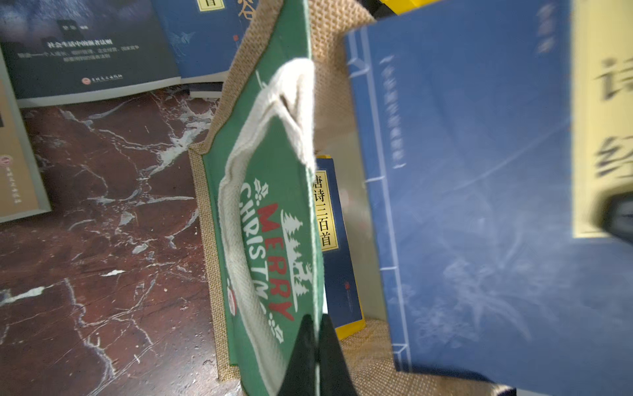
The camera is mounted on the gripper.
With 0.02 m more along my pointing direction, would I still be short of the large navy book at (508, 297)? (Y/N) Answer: N.
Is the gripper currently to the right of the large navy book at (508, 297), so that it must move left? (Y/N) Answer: N.
